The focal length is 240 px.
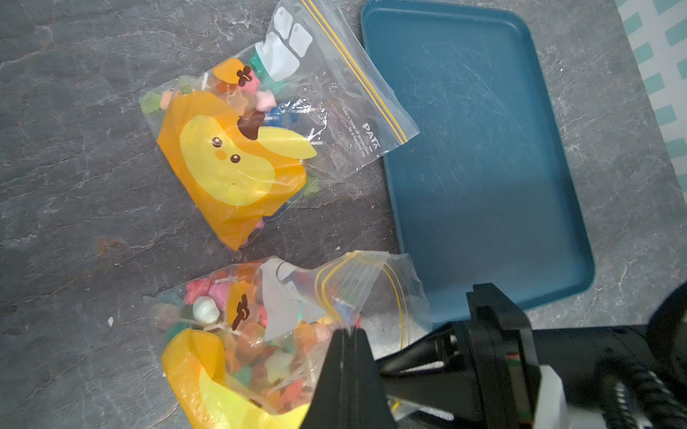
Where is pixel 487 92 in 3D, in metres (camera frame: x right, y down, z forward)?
(0.194, -0.149, 0.332)

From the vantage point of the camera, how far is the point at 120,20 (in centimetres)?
23.6

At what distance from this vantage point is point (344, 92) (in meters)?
0.21

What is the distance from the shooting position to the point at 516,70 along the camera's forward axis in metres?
0.35

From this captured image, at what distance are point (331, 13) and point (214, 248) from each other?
0.23 meters

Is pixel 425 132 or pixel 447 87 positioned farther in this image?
pixel 447 87

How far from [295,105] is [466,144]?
0.715ft

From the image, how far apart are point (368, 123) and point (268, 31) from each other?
0.442ft

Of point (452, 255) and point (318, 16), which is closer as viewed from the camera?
point (318, 16)

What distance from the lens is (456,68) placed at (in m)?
0.33

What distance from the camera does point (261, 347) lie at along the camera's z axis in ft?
0.55

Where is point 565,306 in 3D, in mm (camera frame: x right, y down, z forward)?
(276, 117, 304)

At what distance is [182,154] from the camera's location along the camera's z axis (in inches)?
7.83

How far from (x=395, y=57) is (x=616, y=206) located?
387 mm

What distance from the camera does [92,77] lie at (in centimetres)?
22.2

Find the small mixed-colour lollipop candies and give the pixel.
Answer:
[274,360]

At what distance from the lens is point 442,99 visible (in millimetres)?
311

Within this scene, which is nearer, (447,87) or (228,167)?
(228,167)
